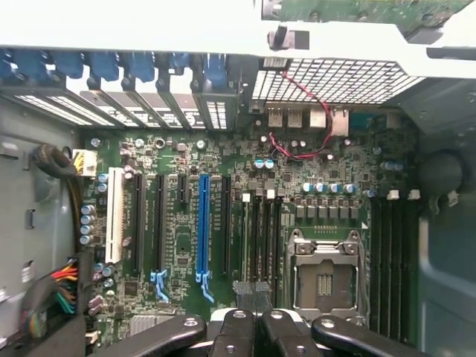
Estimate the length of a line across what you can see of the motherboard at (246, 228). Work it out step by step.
True span: about 27.5 cm
Edges: (82, 239), (372, 221)
Apparent span = sqrt((372 - 82)^2 + (239 - 221)^2) = 291 px
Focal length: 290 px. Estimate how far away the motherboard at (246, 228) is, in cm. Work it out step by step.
Depth = focal length * true span / apparent span = 290 * 27.5 / 291 = 27.4 cm
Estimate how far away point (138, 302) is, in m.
0.274
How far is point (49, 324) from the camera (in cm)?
22.7
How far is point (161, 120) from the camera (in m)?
0.249
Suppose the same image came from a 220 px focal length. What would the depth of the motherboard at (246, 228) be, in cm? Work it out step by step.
Depth = focal length * true span / apparent span = 220 * 27.5 / 291 = 20.8 cm
